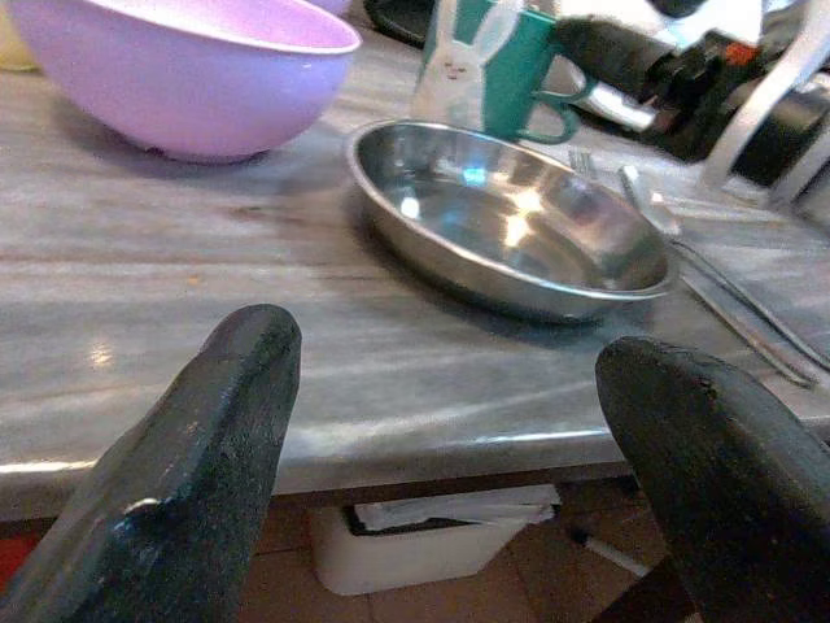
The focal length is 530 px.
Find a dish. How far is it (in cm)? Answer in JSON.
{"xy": [519, 219], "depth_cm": 26.8}
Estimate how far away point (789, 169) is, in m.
0.229
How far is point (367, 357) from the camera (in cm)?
16.7
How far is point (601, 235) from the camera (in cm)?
26.8
